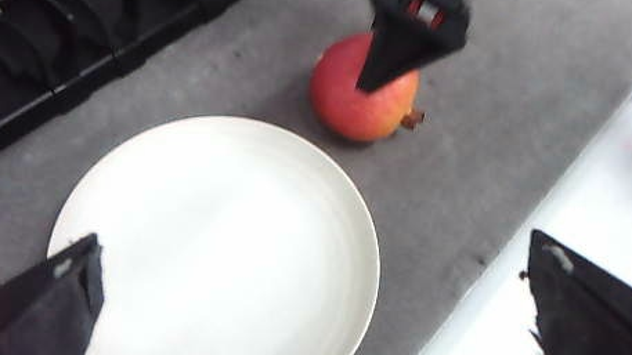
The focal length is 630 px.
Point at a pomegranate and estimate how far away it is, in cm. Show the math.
Position in the image: (358, 115)
Endpoints: (348, 37), (382, 137)
Apparent size = sqrt((382 - 348)**2 + (137 - 37)**2) = 106 px
Physical size ~ 7.9 cm
Depth = focal length * physical size / apparent size = 630 * 7.9 / 106 = 47.0 cm
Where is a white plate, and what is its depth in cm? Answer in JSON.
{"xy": [235, 232], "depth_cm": 42.6}
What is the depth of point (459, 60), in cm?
56.9
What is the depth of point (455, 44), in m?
0.374
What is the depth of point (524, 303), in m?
0.436
